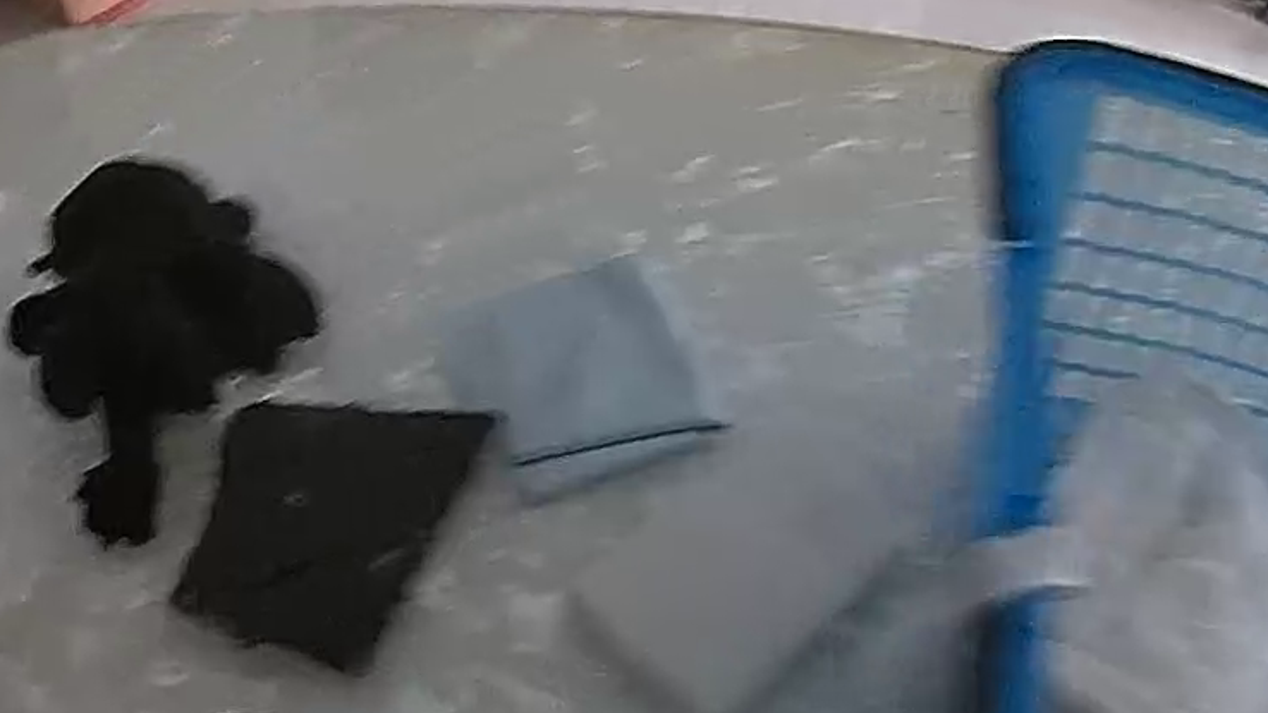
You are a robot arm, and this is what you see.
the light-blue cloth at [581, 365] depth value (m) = 0.357
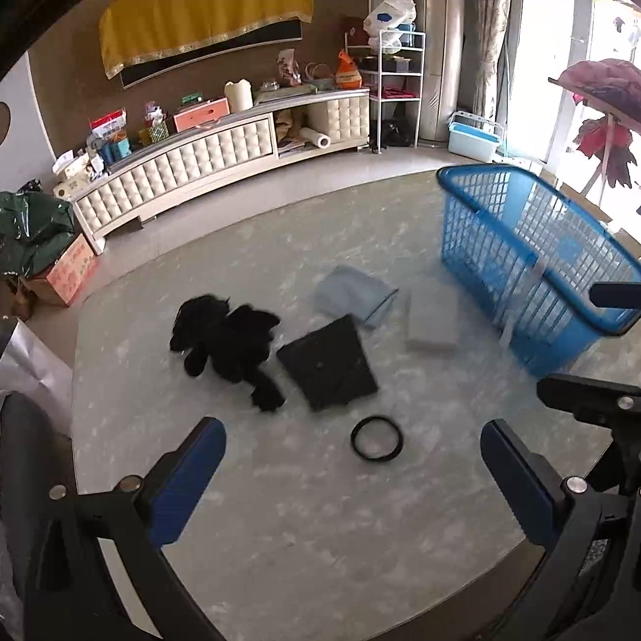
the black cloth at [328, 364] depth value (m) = 0.307
